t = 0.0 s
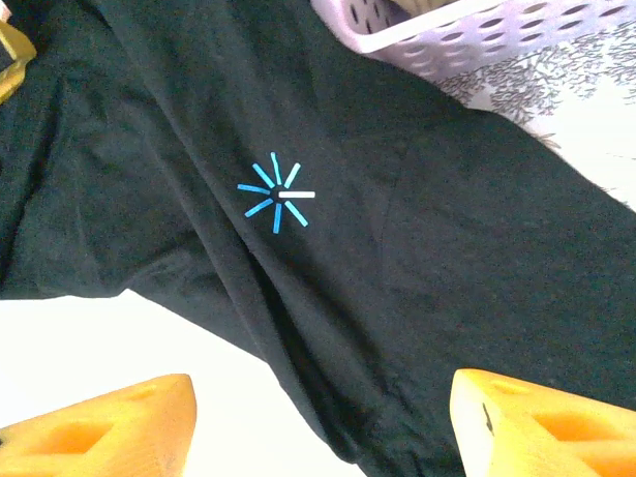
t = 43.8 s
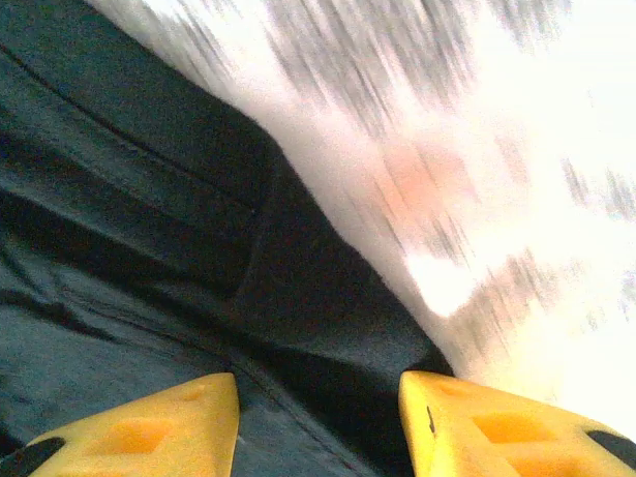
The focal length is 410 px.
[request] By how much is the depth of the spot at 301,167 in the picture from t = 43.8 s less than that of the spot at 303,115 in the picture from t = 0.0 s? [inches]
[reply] 6.9
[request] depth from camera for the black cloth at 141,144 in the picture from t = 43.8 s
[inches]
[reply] 3.1
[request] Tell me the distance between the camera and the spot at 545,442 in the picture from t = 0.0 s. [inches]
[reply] 2.4
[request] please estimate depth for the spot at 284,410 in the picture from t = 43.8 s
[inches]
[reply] 3.8
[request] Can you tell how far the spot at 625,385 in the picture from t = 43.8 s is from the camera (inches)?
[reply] 3.2
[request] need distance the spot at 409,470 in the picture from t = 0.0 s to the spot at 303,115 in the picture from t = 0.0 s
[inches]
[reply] 8.6
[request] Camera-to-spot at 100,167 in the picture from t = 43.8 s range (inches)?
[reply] 3.2
